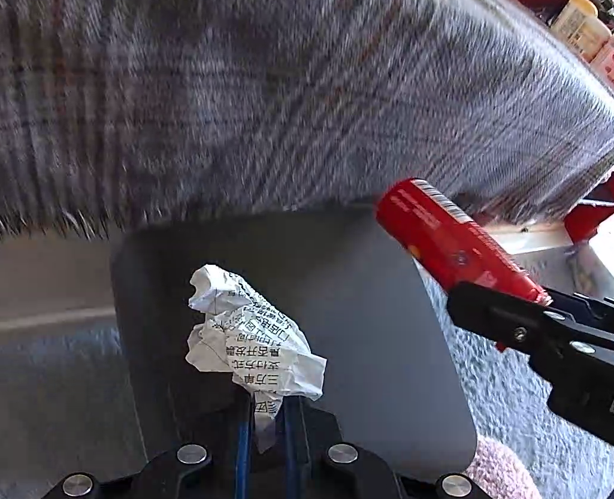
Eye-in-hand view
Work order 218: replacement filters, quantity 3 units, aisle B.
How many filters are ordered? 3 units
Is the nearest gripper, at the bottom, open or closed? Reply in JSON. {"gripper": "closed"}
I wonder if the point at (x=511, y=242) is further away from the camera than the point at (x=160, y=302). Yes.
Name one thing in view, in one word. Can
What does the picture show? Black grippers hold a crumpled printed paper and a red can near a dark grey surface, with a fringed plaid cloth behind.
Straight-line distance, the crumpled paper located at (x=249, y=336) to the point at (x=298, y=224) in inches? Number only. 5
